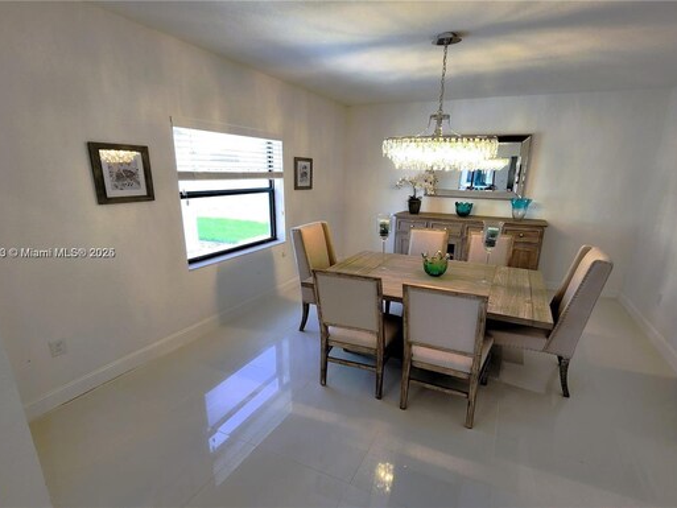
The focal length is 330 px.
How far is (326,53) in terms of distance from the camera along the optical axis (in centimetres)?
256

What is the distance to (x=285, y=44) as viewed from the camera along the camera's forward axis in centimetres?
241

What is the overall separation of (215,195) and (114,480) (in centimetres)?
221

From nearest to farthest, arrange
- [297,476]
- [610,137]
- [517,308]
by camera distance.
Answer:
[297,476] < [517,308] < [610,137]

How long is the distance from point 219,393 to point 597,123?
14.8 feet

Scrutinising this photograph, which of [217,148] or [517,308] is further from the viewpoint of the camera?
[217,148]

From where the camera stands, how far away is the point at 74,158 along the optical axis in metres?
2.05

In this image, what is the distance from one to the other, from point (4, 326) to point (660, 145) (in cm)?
555

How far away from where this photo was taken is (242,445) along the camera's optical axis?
71.3 inches

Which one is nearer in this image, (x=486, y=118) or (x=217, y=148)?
(x=217, y=148)

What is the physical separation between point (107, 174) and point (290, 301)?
206 centimetres

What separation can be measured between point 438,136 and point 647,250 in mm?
2722

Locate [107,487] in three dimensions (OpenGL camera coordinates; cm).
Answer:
(-105, -108, -162)

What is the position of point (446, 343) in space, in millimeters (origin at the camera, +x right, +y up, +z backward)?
(618, -504, -1779)

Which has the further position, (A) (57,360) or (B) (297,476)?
(A) (57,360)

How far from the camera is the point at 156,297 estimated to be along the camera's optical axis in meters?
2.63

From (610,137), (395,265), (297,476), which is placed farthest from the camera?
(610,137)

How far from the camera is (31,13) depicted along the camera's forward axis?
71.3 inches

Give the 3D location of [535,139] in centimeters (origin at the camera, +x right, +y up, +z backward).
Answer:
(236, 137, -367)

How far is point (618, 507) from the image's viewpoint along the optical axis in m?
1.36

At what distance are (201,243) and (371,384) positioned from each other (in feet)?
6.45

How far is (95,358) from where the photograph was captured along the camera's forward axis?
2320mm

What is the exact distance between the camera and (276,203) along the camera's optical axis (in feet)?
12.5
